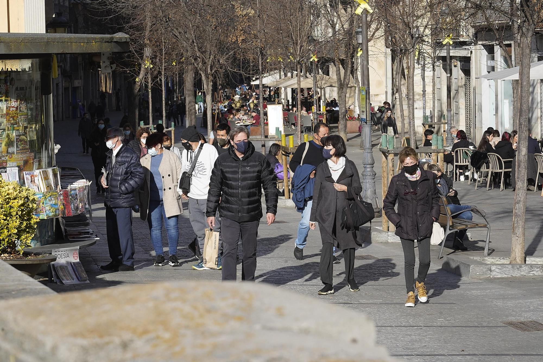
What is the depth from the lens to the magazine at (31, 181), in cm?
1782.8
